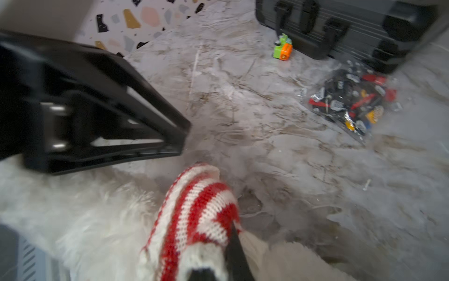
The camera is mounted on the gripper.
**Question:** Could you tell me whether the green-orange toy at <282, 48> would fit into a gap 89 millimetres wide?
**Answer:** yes

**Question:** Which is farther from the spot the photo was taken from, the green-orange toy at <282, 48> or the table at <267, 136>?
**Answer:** the green-orange toy

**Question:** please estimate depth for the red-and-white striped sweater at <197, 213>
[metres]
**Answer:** 0.08 metres

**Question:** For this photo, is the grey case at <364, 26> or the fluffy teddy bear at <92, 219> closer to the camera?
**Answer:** the fluffy teddy bear

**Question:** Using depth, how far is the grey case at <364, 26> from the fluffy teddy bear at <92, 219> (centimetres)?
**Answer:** 40 centimetres

